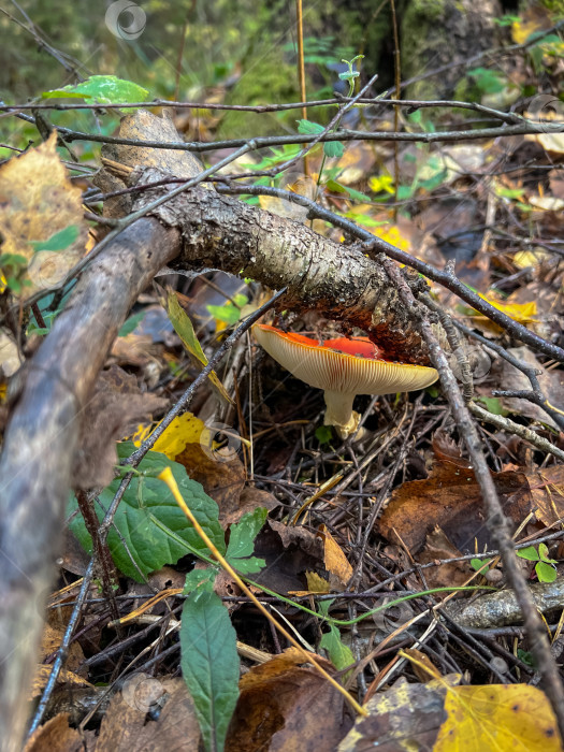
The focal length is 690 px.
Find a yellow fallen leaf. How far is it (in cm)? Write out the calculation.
Position in the image: (176, 435)
Edge pixels: (133, 442), (210, 431)
Size in the image = √((210 - 133)² + (442 - 431)²) = 78 px
Actual size ≈ 4.3 cm
Distance = focal length · actual size / size in the image = 690 · 4.3 / 78 = 38.0 cm
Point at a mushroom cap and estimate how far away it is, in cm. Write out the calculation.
Position in the image: (341, 364)
Edge pixels: (255, 336), (433, 381)
Size in the image = √((433 - 255)² + (381 - 336)²) = 184 px
Actual size ≈ 9.8 cm
Distance = focal length · actual size / size in the image = 690 · 9.8 / 184 = 36.8 cm
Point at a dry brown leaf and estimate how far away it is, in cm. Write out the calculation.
Position in the image: (450, 507)
Edge pixels: (376, 523), (530, 493)
Size in the image = √((530 - 376)² + (523 - 493)²) = 157 px
Actual size ≈ 8.2 cm
Distance = focal length · actual size / size in the image = 690 · 8.2 / 157 = 36.0 cm
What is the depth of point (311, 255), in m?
0.348
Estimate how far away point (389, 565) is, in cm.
34.7
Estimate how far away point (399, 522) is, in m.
0.363
